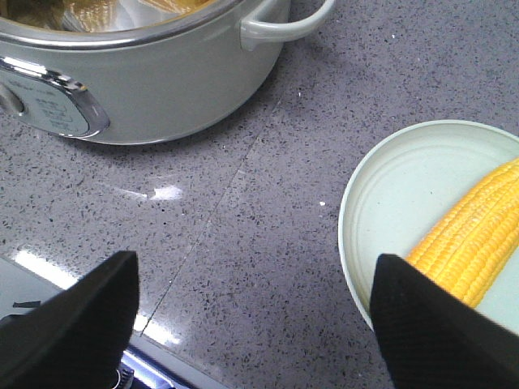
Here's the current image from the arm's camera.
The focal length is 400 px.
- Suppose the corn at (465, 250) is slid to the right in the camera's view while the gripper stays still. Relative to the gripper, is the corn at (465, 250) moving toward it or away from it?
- Away from it
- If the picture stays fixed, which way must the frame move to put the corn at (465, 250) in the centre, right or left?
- Right
